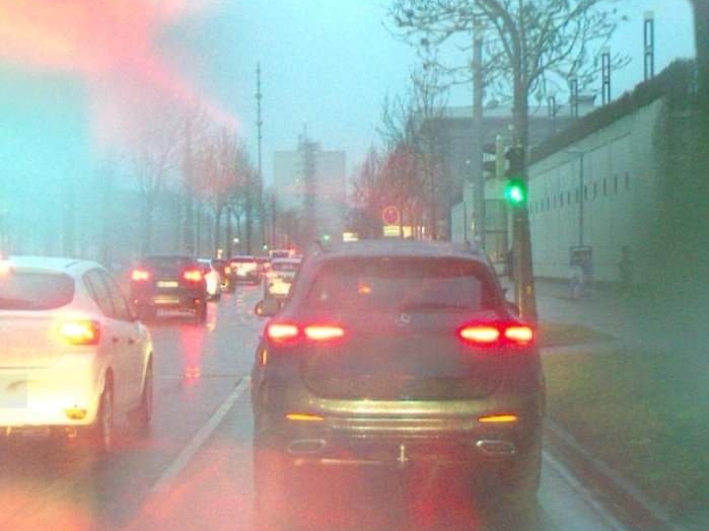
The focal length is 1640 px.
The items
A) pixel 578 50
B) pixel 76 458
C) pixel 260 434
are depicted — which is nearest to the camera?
pixel 260 434

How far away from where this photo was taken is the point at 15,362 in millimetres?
11750

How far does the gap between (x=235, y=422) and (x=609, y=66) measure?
18787 mm

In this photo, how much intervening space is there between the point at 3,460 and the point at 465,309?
3.93 metres

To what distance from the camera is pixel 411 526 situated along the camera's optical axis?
947 cm

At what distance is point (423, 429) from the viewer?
9.53 m

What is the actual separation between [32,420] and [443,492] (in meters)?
3.58

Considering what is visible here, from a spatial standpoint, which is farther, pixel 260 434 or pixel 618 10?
pixel 618 10

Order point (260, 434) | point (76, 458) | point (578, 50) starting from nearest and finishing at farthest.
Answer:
point (260, 434)
point (76, 458)
point (578, 50)

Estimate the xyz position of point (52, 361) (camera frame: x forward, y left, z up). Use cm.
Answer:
(1179, 216, -65)

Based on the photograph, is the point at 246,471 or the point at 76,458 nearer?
the point at 246,471

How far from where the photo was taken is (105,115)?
5914 cm

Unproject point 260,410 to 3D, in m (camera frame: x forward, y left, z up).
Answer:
(9.49, 0.55, -0.80)

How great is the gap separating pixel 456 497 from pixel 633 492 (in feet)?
3.37

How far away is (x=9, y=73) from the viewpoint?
170ft

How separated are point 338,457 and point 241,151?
177 cm

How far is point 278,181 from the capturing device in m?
9.51

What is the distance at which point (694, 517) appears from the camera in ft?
30.0

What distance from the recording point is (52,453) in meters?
11.8

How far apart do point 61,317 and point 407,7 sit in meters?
17.2

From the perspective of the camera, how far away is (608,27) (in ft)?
93.3

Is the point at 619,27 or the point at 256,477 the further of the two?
the point at 619,27

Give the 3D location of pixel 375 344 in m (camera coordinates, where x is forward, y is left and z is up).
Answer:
(9.56, -0.12, -0.44)
